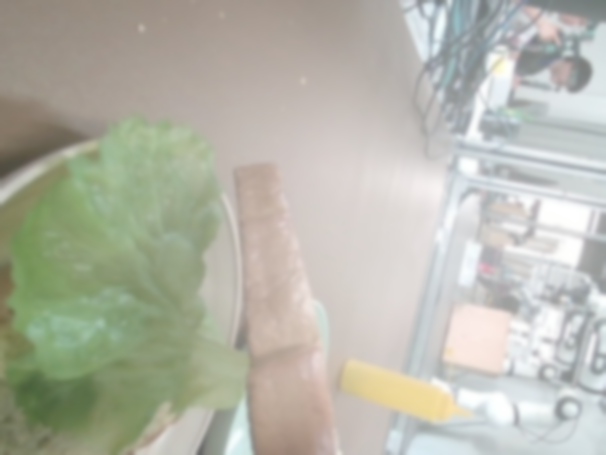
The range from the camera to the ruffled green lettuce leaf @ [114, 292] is 16.7 cm.
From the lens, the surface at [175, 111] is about 26.1 cm away.
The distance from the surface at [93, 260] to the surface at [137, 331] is 2.7 cm.
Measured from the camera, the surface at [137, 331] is 17.2 cm away.
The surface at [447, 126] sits 118.4 cm from the camera.
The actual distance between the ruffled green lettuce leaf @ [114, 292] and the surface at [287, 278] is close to 5.9 cm.
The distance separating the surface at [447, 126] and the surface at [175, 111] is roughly 101.3 cm.
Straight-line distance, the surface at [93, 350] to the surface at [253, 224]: 6.1 cm.
